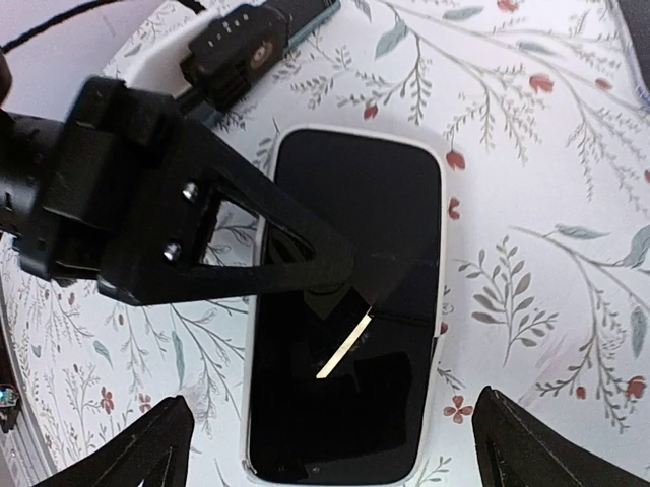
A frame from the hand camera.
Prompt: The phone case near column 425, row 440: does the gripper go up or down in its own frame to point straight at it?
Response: down

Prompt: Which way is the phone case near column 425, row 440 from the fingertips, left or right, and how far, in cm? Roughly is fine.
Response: right: 4 cm

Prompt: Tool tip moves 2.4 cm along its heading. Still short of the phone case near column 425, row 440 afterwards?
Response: no

